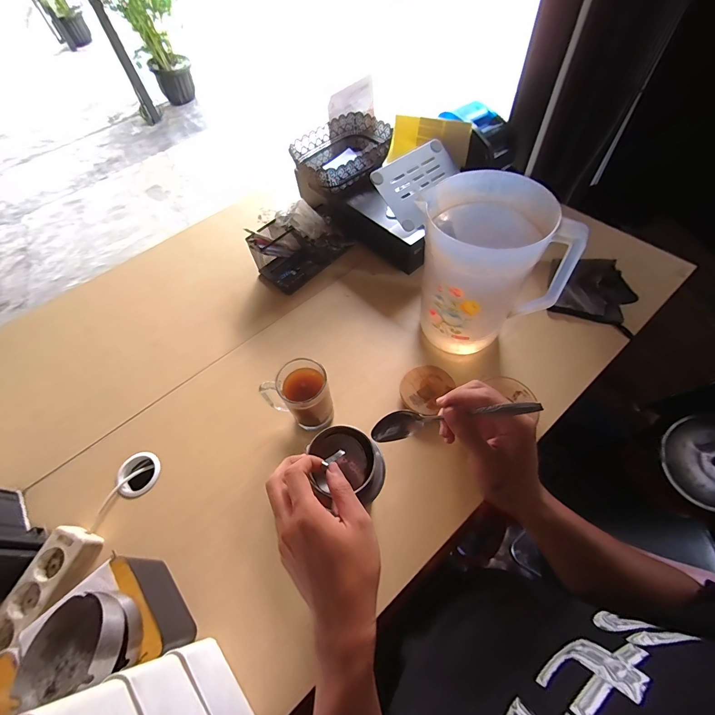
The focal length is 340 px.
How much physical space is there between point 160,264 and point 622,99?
105.4cm

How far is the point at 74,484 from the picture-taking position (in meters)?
0.533

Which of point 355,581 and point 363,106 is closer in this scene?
point 355,581

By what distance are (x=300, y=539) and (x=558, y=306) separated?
0.599 meters

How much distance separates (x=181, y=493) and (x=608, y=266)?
852 millimetres

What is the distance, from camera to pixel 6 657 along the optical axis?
37.4 centimetres

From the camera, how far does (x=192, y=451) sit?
22.04 inches

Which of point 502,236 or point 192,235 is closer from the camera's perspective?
point 502,236

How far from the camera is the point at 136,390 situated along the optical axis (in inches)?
24.57

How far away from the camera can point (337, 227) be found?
0.774 metres

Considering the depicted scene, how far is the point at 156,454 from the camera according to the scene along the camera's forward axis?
0.558 m

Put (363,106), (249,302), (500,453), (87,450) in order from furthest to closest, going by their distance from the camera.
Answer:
(363,106) > (249,302) > (87,450) > (500,453)

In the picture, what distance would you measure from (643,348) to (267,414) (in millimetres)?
1059

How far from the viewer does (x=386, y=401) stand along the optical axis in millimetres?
573

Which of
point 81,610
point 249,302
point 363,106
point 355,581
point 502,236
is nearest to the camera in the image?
point 355,581

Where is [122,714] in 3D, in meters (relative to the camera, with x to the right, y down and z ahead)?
(-0.178, 0.270, 0.259)

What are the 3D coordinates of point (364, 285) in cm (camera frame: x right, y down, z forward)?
(1.6, -14.9, 71.5)

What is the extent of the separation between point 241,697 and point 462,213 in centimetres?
68.3

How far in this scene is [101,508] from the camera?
0.513 m

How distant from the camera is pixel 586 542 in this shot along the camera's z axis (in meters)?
0.331

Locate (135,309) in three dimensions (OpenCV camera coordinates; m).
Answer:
(-0.456, -0.099, 0.703)

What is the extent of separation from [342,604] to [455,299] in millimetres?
382

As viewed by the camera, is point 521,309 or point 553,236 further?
point 521,309
